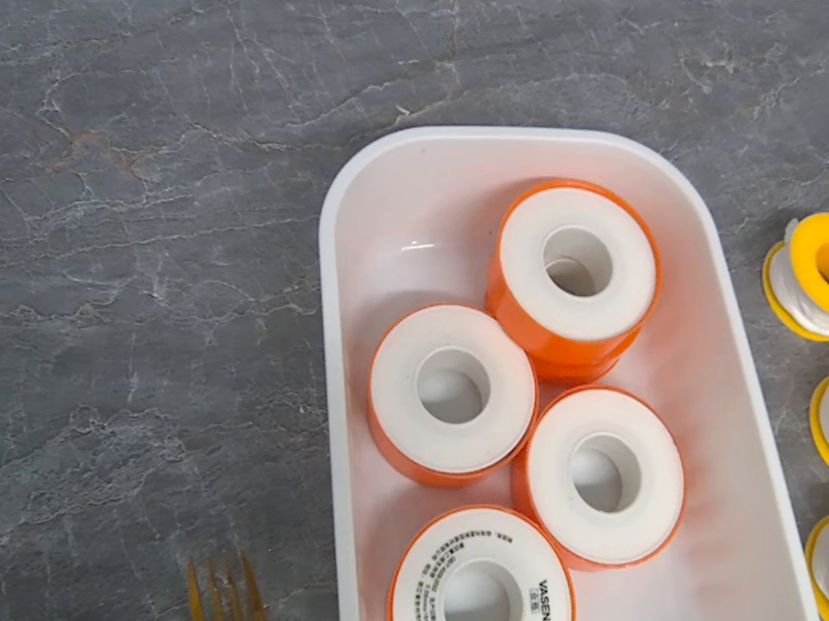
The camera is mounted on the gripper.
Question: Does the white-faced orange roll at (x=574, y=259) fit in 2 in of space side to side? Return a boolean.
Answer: false

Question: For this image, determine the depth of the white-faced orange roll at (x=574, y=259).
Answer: I'd say 296 mm.

